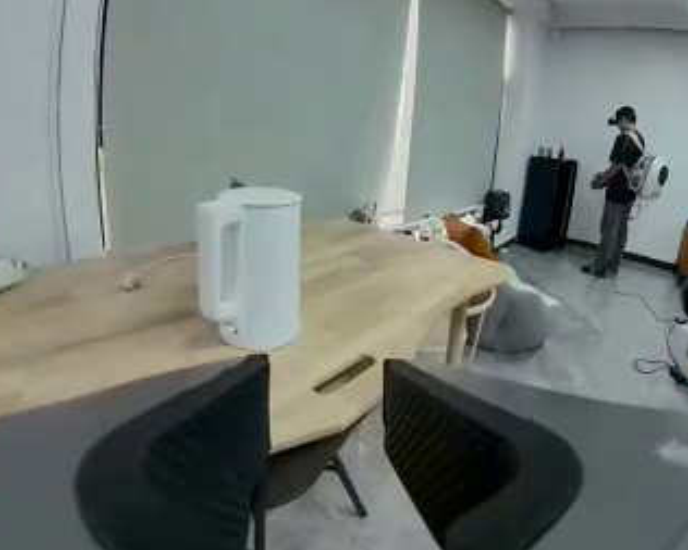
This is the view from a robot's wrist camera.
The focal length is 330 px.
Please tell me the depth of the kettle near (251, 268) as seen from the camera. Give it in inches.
18.7
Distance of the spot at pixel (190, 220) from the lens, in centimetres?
117.4
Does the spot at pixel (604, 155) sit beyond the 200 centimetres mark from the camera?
yes
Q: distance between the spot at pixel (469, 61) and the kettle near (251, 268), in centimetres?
280.3
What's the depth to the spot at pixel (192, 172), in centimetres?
111.2
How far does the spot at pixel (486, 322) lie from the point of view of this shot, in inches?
68.4
